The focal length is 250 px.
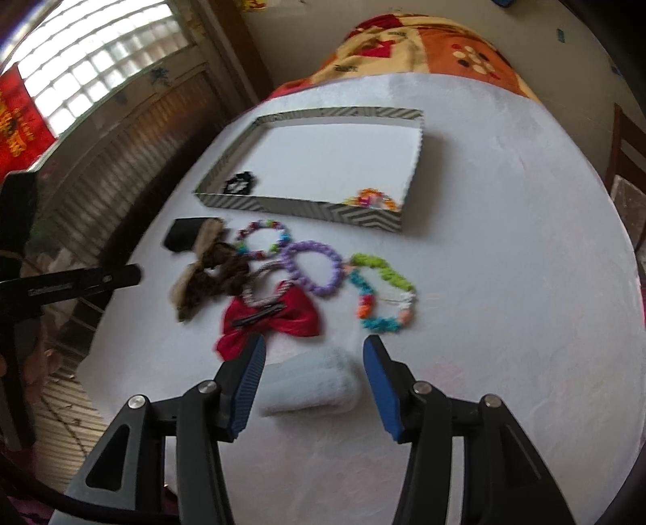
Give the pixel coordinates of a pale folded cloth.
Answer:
(311, 384)

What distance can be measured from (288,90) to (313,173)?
0.31 m

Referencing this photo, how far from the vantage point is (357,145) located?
34.4 centimetres

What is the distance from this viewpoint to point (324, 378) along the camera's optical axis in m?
0.17

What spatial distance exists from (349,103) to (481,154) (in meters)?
0.26

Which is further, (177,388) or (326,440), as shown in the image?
(177,388)

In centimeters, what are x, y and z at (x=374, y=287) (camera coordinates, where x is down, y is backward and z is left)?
(1.1, -23.2, -6.0)

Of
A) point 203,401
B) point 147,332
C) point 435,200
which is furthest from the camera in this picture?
point 147,332

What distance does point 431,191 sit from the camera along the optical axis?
10.61 inches

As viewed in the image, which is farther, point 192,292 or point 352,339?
point 192,292

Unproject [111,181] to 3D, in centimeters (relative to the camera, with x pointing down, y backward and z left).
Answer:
(-21.8, -39.9, 46.2)

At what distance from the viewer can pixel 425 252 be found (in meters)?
0.23

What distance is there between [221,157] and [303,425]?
43.5cm

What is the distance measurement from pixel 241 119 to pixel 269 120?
14.8 cm

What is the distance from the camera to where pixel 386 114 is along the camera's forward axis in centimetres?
33.1

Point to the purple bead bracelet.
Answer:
(311, 269)

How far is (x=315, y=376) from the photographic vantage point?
168 millimetres

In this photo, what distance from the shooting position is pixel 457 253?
222 millimetres

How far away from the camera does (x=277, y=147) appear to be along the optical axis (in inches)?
16.00
